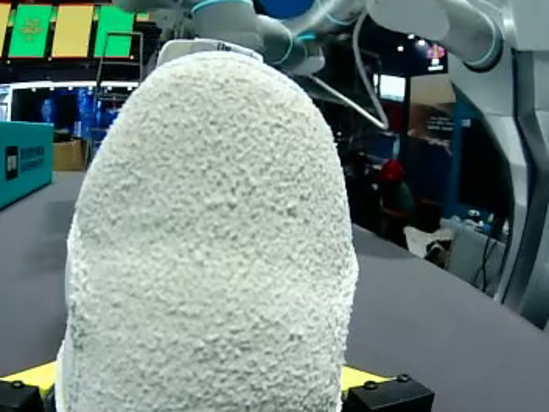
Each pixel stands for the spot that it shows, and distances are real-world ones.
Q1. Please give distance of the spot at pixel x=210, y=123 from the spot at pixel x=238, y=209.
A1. They're about 0.018 m apart.

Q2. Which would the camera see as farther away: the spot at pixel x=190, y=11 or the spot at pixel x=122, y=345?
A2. The spot at pixel x=190, y=11 is the more distant one.

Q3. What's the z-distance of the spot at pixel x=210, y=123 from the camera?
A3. It's 0.063 m away.

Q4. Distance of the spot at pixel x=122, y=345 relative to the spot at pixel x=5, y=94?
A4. 5.782 m

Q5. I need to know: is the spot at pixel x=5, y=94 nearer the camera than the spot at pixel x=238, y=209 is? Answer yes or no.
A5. no

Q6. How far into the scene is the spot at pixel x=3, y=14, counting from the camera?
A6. 3.405 m from the camera.

